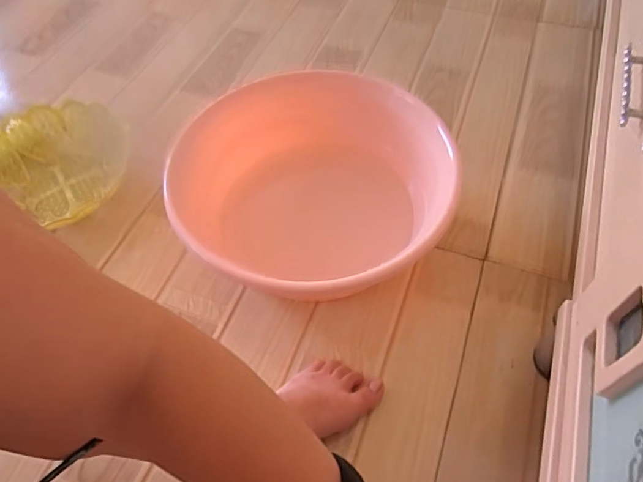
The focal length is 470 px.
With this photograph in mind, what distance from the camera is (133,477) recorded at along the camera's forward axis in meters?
0.497

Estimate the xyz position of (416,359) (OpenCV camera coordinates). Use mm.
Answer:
(113, 142, 561)

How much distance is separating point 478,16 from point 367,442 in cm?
81.7

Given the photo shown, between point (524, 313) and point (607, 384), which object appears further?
point (524, 313)

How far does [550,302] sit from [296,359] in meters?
0.327

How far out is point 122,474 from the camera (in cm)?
49.9

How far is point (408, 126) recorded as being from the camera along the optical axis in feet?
2.114

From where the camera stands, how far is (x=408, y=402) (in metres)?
0.535

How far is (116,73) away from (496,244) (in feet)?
2.632

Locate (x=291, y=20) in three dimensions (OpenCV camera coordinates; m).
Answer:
(-0.060, -0.443, 0.947)

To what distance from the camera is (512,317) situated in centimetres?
58.6

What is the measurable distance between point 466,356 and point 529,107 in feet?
1.494

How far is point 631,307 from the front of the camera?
359 mm

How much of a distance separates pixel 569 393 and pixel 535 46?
2.286 feet

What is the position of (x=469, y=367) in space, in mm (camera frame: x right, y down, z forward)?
(176, 150, 561)

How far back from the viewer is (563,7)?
92.2cm

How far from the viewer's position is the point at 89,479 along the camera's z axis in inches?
19.54

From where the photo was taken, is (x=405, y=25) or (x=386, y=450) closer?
(x=386, y=450)

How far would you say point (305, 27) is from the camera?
3.109 feet

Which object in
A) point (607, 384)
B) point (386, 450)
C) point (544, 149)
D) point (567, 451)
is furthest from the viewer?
point (544, 149)

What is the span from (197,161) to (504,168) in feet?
1.523

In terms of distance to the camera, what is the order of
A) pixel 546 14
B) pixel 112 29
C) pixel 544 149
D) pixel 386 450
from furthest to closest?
pixel 112 29 → pixel 546 14 → pixel 544 149 → pixel 386 450

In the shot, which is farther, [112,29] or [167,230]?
[112,29]
